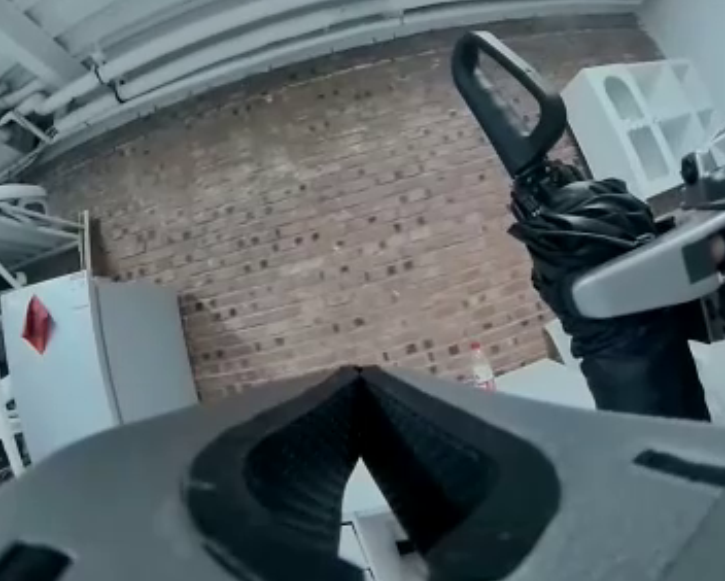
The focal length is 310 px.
Compute the depth of the spot at pixel column 182, row 322 in camera coordinates. Report lengths in m.
Answer: 1.40
Tell me if the spot at pixel column 466, row 207 is beyond 2 meters from the camera. Write 1 for yes and 0 for no.
Answer: 0
the depth at the spot at pixel column 217, row 161, in m?
Answer: 1.39
How far from the camera would you say the spot at pixel column 610, row 7 is, in m?
Answer: 1.28
From where this photo was taken, how far away is the spot at pixel column 248, row 347, in m?
Answer: 1.40
Tell me how far into the scene the spot at pixel column 390, row 355 sits, measured from the camera. Report lengths in m.
Answer: 1.39
How far off is the spot at pixel column 608, row 13 from whoever took this picture, in m?
Answer: 1.33
What's the spatial distance between the spot at pixel column 217, row 161 and the spot at pixel column 608, row 13, in m?
Answer: 2.87
